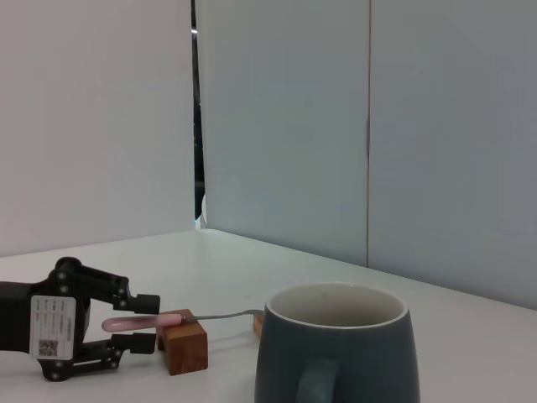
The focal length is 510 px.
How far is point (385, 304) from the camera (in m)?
0.301
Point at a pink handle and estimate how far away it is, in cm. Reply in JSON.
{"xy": [112, 325], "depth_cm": 41.4}
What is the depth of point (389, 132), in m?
0.665
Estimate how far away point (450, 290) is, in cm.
61.5
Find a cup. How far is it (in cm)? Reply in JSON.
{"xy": [336, 344], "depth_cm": 25.6}
